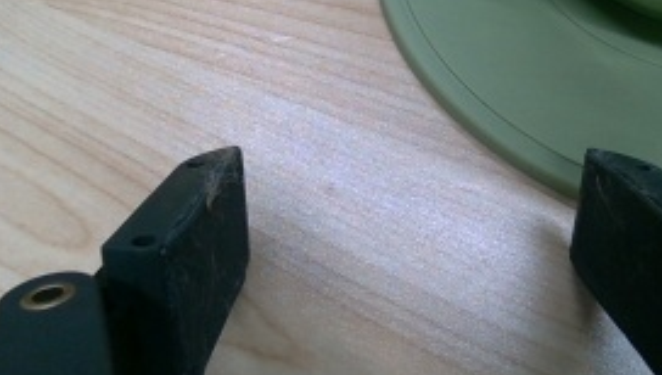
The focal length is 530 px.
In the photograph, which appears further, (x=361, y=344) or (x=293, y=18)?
(x=293, y=18)

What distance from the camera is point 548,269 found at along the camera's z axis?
0.332 feet

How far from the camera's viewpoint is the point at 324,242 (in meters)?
0.107

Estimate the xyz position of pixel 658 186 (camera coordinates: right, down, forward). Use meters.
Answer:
(0.047, 0.000, 0.073)

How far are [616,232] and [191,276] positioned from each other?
0.061 metres

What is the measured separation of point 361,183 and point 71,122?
0.222 feet

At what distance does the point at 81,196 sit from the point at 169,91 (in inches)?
1.20

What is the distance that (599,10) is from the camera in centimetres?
12.4

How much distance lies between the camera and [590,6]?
0.124 metres

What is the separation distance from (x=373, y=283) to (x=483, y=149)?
1.51 inches

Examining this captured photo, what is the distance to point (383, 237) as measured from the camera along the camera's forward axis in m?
0.106

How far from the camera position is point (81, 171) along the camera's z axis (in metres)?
0.118

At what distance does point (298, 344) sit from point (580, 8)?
0.103 meters

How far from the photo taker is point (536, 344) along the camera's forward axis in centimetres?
9.5

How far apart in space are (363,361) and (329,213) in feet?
0.098

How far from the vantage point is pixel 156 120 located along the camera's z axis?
0.123 metres

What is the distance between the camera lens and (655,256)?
2.68 inches

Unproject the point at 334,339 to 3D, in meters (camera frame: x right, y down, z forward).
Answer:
(0.001, 0.028, 0.098)

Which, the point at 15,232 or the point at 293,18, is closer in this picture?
the point at 15,232

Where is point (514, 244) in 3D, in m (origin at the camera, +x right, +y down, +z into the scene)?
(0.037, 0.011, 0.104)
